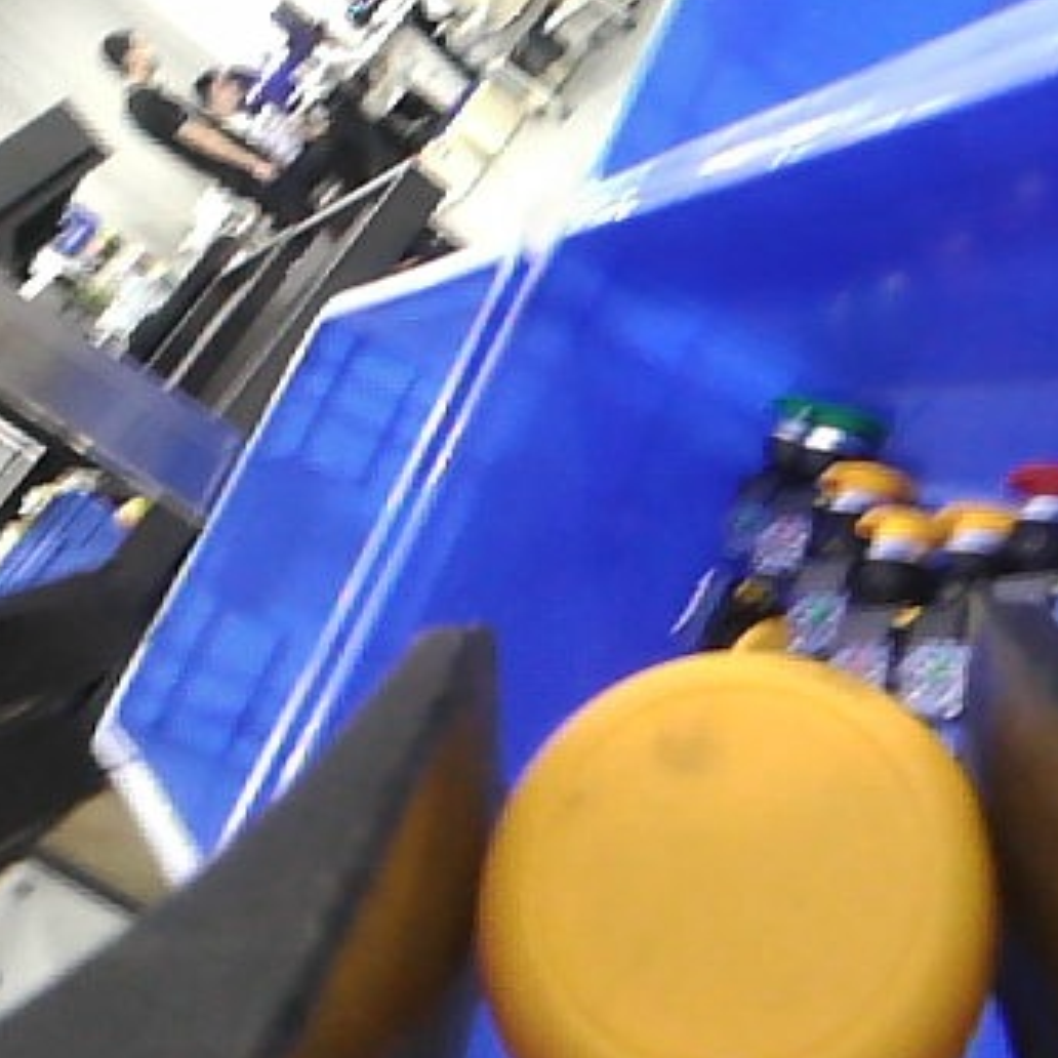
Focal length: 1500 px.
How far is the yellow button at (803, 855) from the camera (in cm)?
9.9
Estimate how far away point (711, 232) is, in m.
0.59
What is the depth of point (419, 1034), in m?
0.09
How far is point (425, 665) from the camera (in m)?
0.10
